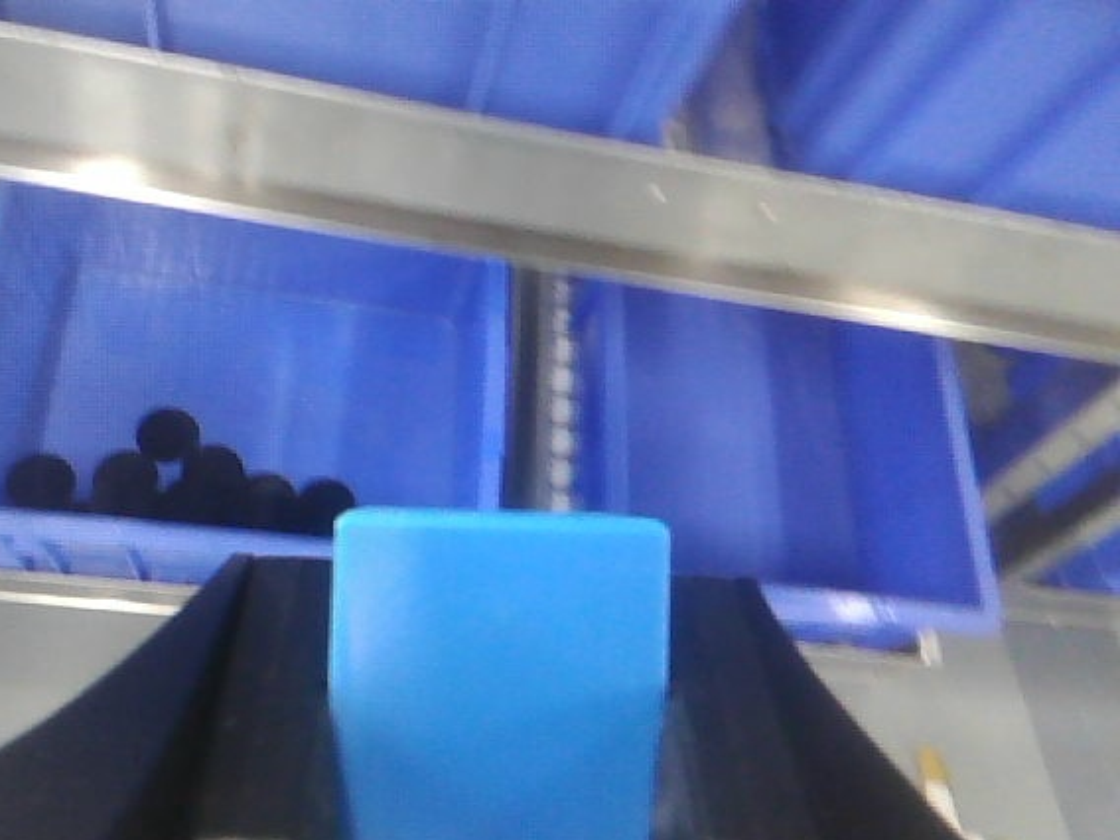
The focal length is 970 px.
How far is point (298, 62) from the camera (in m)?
0.436
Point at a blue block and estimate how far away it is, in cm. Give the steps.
Position in the image: (499, 691)
Opposite edges: (329, 686), (665, 689)
Span in pixels = sqrt((665 - 329)**2 + (689 - 686)**2) = 336 px
True span ~ 3.4 cm
Distance = focal length * true span / span in pixels = 970 * 3.4 / 336 = 9.8 cm
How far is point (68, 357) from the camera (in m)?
0.904
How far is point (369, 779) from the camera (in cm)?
10.3
